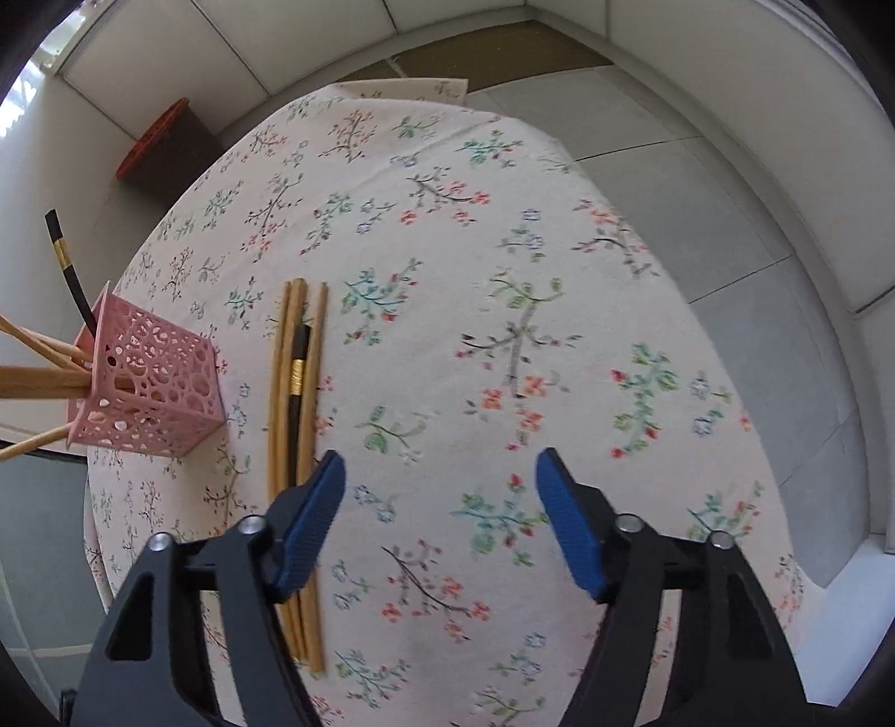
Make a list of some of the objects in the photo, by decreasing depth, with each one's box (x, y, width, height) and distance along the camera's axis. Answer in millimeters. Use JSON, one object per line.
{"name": "black chopstick", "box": [288, 322, 22, 165], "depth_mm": 183}
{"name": "floral tablecloth", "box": [86, 79, 735, 648], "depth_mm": 164}
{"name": "wooden chopstick", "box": [296, 282, 32, 391], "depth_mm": 143}

